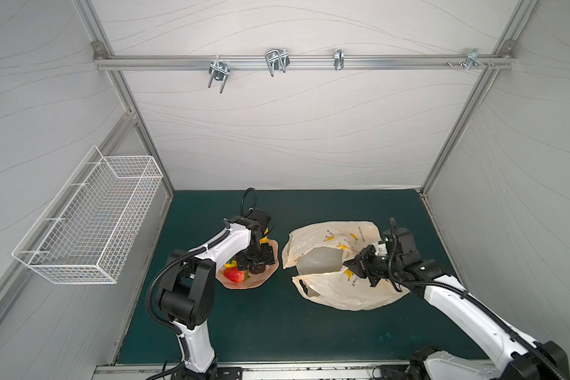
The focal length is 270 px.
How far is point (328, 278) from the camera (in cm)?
75.7
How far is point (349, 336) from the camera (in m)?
0.833
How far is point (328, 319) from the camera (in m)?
0.899
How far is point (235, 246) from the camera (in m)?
0.620
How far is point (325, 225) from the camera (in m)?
0.985
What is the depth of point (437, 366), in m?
0.616
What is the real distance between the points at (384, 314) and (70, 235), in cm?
92.1
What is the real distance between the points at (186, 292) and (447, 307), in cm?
51.0
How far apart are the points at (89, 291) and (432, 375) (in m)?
0.919
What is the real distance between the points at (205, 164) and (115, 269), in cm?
66.1
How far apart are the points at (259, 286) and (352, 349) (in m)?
0.344
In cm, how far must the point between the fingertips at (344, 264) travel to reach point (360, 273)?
8.2
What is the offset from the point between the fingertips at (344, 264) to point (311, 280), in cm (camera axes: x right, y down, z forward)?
-10.5, 3.6, -6.0
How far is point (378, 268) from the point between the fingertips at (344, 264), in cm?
13.4
